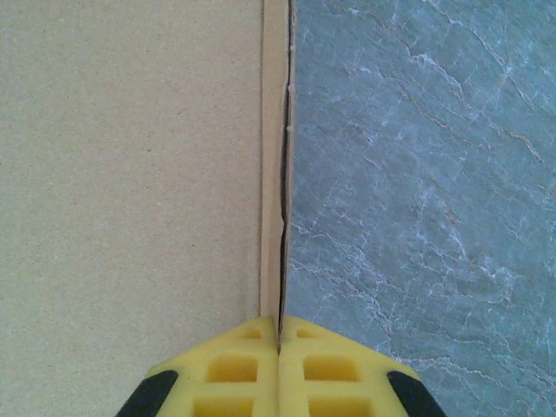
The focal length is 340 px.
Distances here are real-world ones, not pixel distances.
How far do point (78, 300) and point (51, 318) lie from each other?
0.52 inches

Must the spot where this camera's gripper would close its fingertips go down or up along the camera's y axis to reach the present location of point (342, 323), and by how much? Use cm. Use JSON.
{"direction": "down", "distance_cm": 2.7}

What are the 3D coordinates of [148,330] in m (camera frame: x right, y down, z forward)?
(-0.061, 0.057, 0.153)

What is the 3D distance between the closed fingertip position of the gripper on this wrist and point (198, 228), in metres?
0.083

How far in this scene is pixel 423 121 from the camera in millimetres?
206

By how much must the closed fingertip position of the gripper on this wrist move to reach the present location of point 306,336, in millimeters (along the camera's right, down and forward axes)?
(6, -4, -13)

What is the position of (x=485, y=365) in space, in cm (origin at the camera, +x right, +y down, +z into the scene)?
(11.7, 9.2, 19.3)

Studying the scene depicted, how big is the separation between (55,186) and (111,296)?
0.058 metres

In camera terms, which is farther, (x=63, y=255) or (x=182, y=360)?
(x=63, y=255)

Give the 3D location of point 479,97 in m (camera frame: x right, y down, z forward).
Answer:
(0.128, -0.070, 0.217)

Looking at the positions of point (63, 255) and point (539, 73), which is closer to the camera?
point (63, 255)

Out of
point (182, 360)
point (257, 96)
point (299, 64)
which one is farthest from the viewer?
point (299, 64)

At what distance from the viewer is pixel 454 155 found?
8.16 inches

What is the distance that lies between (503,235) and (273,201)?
0.486 feet

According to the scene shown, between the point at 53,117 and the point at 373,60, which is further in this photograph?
the point at 373,60

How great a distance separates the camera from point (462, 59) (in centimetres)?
21.9

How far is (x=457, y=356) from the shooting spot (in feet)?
0.624

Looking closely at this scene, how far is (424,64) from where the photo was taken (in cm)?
21.2

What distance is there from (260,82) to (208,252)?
0.297 feet

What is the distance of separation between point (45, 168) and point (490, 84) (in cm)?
26.2

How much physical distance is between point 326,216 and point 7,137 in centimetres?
16.0

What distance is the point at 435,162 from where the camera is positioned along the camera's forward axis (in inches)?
8.03

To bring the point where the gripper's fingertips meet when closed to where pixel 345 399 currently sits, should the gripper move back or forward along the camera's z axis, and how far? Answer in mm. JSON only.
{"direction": "back", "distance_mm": 35}

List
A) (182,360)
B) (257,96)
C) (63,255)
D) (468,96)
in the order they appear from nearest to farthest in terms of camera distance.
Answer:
(182,360) → (63,255) → (257,96) → (468,96)

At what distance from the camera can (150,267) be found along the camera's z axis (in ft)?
0.513

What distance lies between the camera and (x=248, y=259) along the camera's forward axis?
0.538 ft

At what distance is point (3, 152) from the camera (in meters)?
0.157
